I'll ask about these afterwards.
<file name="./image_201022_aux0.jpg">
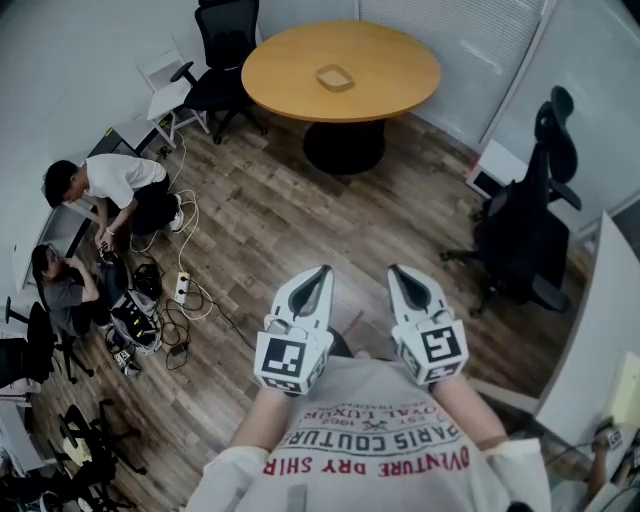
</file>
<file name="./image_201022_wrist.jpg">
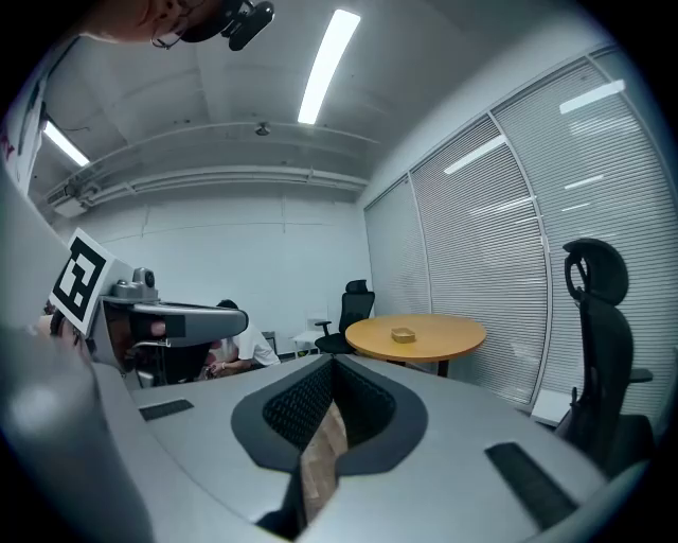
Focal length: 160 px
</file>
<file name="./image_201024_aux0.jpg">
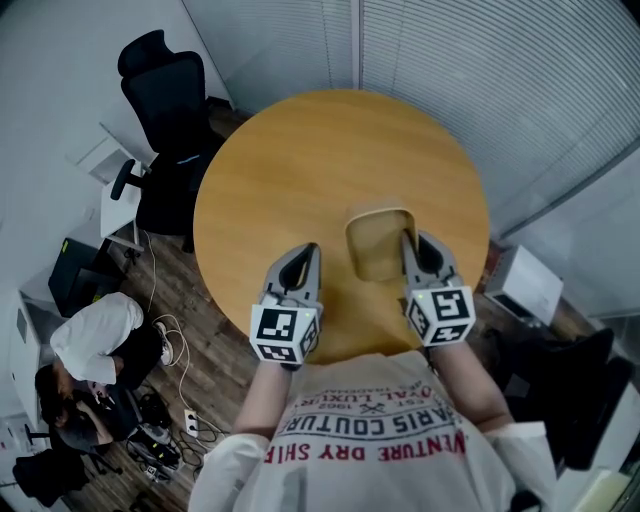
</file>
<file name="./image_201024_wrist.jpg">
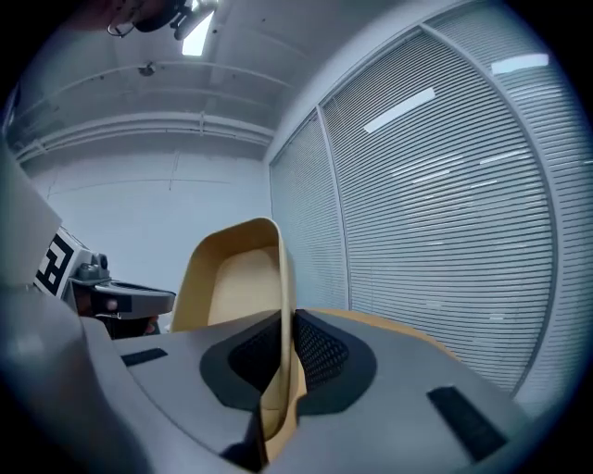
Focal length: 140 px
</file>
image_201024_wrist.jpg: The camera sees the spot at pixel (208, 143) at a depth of 1.4 m.
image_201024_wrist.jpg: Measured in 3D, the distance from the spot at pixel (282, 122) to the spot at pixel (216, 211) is 1.3 m.
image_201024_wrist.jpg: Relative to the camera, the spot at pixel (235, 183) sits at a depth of 1.6 m.
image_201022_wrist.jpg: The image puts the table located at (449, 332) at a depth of 0.8 m.
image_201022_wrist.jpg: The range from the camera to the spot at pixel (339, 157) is 2.3 m.
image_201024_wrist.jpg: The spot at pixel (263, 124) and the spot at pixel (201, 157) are 0.9 m apart.
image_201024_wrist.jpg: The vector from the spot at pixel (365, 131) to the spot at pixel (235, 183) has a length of 1.5 m.
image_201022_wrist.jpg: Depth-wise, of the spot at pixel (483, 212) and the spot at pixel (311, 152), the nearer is the spot at pixel (483, 212).
